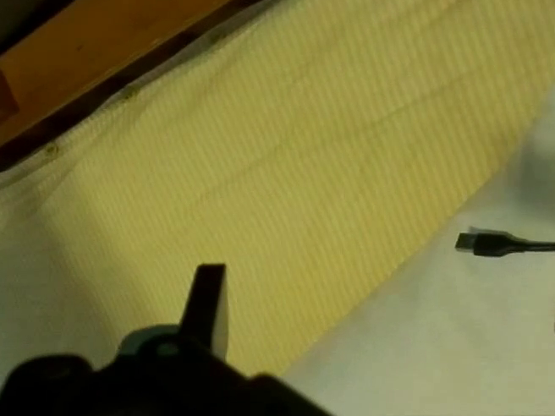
Between the spot at (91, 201) and the spot at (521, 239), the greater distance from the camera belongs to the spot at (91, 201).
Between the spot at (459, 407) and the spot at (305, 388), the one that comes first in depth is the spot at (459, 407).
A straight line from the spot at (209, 11) to the spot at (521, 239) would be 278 mm long.
Of the spot at (209, 11) and the spot at (290, 0), the camera is farther from the spot at (290, 0).
